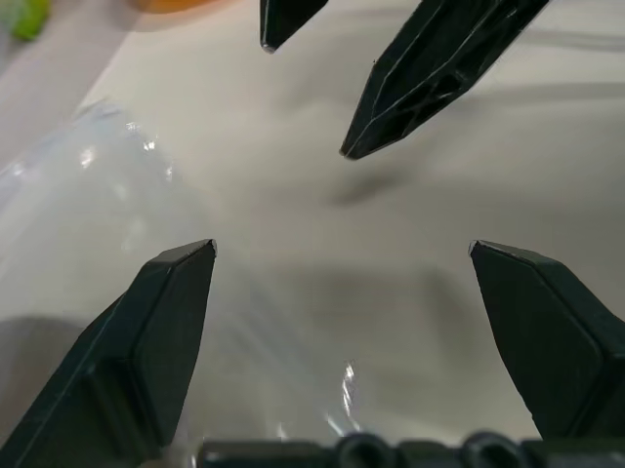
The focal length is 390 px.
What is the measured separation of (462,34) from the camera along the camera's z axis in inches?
3.61

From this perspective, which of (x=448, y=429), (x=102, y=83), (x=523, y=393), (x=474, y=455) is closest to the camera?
(x=474, y=455)

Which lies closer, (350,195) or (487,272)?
(487,272)

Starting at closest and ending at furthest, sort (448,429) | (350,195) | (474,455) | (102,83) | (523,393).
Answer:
(474,455) < (523,393) < (448,429) < (350,195) < (102,83)

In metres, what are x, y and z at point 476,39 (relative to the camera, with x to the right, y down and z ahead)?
(0.040, -0.048, 0.093)

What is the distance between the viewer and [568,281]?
0.239 feet

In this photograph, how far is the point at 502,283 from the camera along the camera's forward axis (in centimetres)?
8.9

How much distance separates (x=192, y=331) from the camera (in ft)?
0.279

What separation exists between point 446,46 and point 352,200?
0.087 meters

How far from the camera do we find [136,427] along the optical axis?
64mm

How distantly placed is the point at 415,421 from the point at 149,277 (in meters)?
0.094

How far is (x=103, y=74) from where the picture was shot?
32.3 centimetres

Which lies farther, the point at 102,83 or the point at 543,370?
the point at 102,83

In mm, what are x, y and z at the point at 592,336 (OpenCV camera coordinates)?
(46, 17, 62)

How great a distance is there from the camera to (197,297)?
9.0 cm

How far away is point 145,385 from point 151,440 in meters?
0.013

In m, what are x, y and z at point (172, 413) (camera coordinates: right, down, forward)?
(-0.026, 0.034, 0.072)

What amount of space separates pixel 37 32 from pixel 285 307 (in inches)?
16.06

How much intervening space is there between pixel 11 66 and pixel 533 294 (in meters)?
0.460

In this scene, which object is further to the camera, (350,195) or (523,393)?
(350,195)

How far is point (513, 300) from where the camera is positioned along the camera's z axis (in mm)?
83

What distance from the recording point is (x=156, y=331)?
6.6 centimetres

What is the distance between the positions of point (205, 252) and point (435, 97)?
7.6cm
